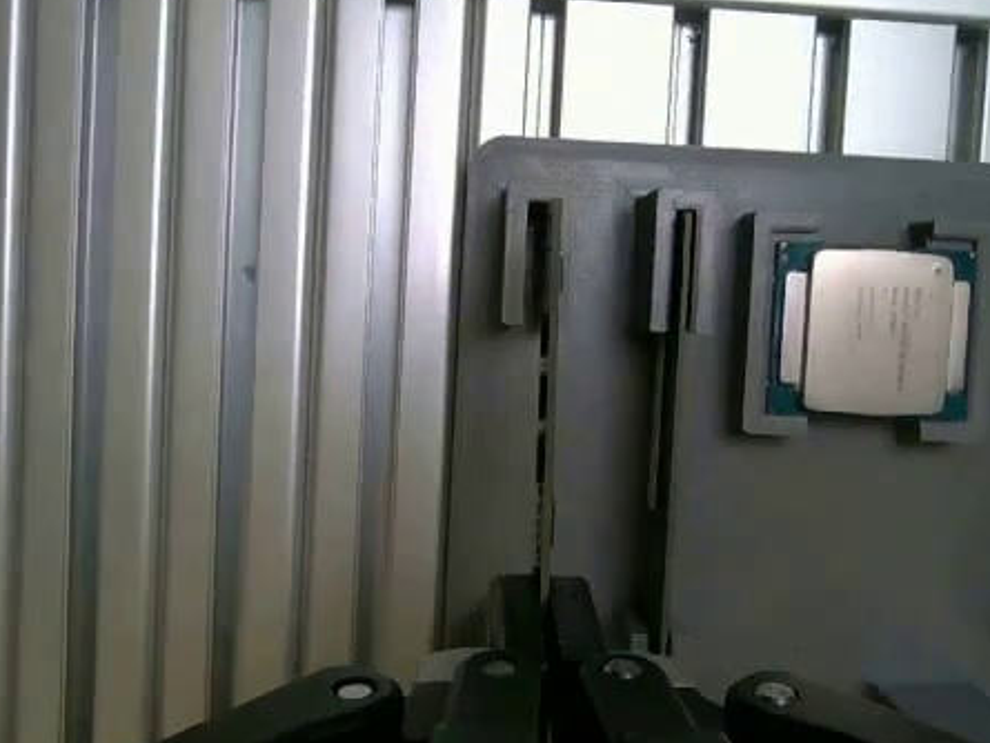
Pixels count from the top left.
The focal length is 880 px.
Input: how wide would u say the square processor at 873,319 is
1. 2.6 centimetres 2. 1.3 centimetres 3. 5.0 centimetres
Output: 3
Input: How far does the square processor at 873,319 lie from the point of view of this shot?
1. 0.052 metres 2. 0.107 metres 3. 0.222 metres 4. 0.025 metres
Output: 3
